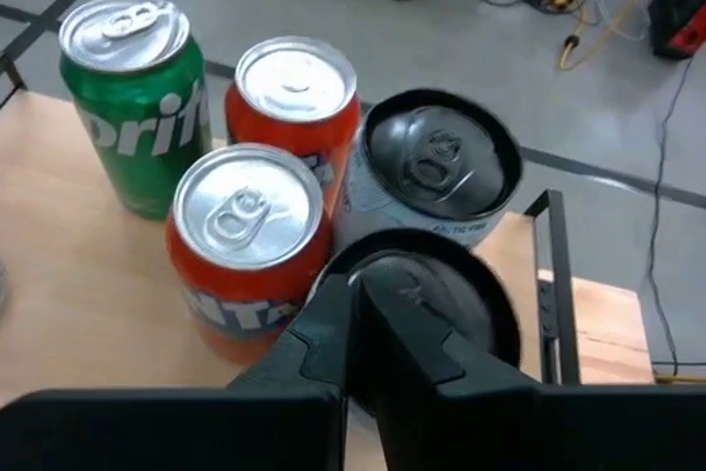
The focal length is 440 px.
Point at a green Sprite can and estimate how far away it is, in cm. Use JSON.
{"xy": [133, 98], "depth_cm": 19.8}
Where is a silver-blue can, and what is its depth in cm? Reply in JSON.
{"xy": [435, 159], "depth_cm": 14.0}
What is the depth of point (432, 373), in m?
0.061
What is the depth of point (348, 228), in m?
0.156
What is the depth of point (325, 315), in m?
0.081
